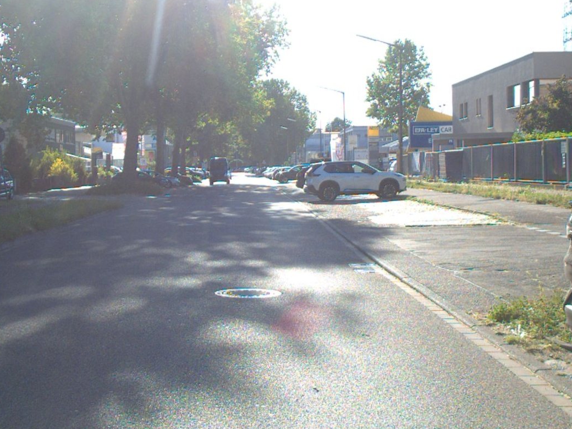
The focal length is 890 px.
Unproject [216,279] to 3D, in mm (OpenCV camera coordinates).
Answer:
(-985, 881, 12739)

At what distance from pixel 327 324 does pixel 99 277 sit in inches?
205

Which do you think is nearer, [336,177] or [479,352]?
[479,352]

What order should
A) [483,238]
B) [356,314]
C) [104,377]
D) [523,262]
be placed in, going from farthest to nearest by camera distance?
1. [483,238]
2. [523,262]
3. [356,314]
4. [104,377]

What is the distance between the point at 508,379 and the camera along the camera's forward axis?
6.75 meters

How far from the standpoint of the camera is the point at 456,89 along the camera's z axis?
75219mm

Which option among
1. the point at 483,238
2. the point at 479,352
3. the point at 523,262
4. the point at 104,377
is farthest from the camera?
the point at 483,238

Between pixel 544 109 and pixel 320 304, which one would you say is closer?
pixel 320 304

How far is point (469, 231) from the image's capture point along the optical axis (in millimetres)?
20095

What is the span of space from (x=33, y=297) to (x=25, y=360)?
13.2 feet

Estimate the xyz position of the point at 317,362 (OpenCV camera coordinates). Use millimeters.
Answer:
(250, 1139, 7256)

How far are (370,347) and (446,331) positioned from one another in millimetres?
1112

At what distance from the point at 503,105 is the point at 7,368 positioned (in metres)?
58.0

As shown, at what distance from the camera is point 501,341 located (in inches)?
322

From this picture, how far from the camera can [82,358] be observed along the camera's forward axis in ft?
24.4

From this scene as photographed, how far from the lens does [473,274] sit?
42.2 feet

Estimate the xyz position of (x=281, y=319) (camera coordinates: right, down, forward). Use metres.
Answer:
(-0.05, 1.05, 9.39)

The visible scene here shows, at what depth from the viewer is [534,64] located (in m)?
55.5

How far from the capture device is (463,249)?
16591mm

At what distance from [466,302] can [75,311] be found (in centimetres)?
449

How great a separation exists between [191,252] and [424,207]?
46.6ft

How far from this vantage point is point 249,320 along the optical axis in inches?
367

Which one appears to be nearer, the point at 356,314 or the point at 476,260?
the point at 356,314
